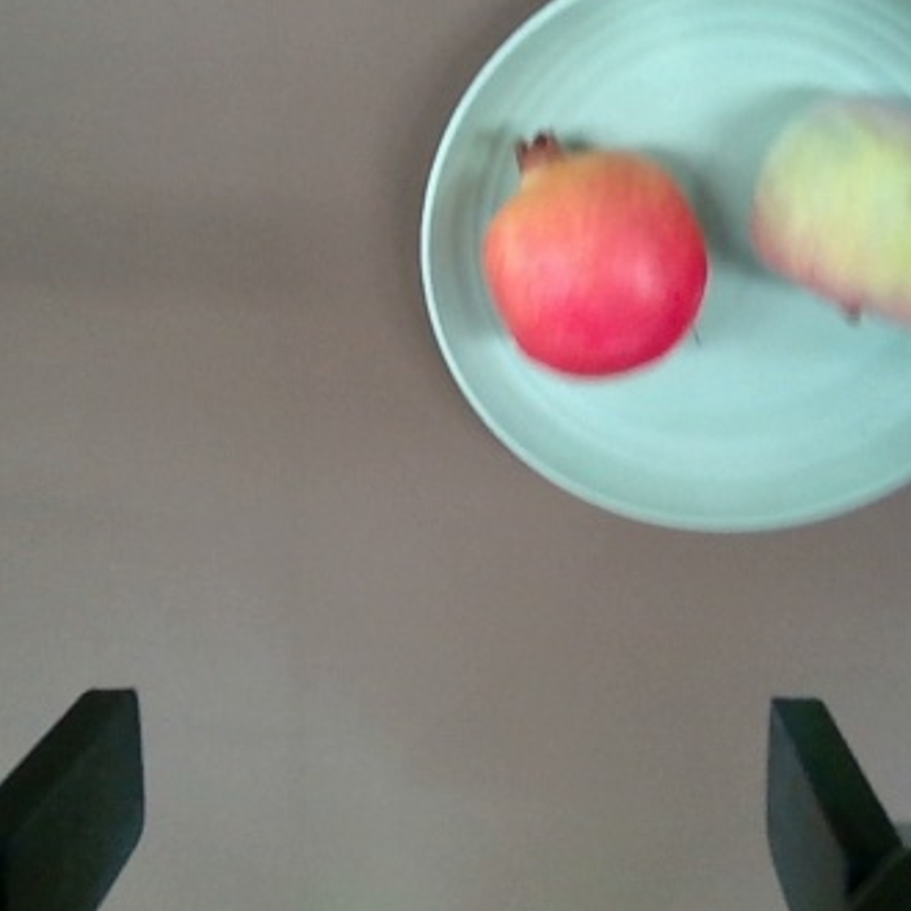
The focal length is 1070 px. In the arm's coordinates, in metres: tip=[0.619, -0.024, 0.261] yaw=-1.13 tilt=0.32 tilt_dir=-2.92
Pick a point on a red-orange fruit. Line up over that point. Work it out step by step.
Red-orange fruit: pixel (594, 266)
Where the gripper would land: (540, 251)
Gap right in the picture ≈ 0.018 m
Gap up in the picture ≈ -0.004 m
Picture right, in the arm's axes = (cos(yaw), sin(yaw)) = (cos(-1.13), sin(-1.13)) = (0.427, -0.904)
Picture up, in the arm's axes = (-sin(yaw), cos(yaw)) = (0.904, 0.427)
Move = gap right × picture right + gap up × picture up = 0.018 × (0.427, -0.904) + (-0.004) × (0.904, 0.427) = (0.004, -0.018) m
New position = tip + move = (0.619, -0.024) + (0.004, -0.018) = (0.623, -0.042) m
Length of the move = √(0.004² + (-0.018)²) = 0.018 m
Lined up before moving (within 0.02 m)? 0.018 < 0.02, so yes
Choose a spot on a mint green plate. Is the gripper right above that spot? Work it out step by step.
Mint green plate: pixel (746, 454)
Where the gripper would land: (540, 251)
Gap right in the picture ≈ 0.081 m
Gap up in the picture ≈ -0.102 m
Picture right, in the arm's axes = (cos(yaw), sin(yaw)) = (cos(-1.13), sin(-1.13)) = (0.427, -0.904)
Picture up, in the arm's axes = (-sin(yaw), cos(yaw)) = (0.904, 0.427)
Move = gap right × picture right + gap up × picture up = 0.081 × (0.427, -0.904) + (-0.102) × (0.904, 0.427) = (-0.058, -0.117) m
New position = tip + move = (0.619, -0.024) + (-0.058, -0.117) = (0.561, -0.141) m
Length of the move = √((-0.058)² + (-0.117)²) = 0.131 m
Lined up (within 0.02 m)? 0.131 ≥ 0.02, so no
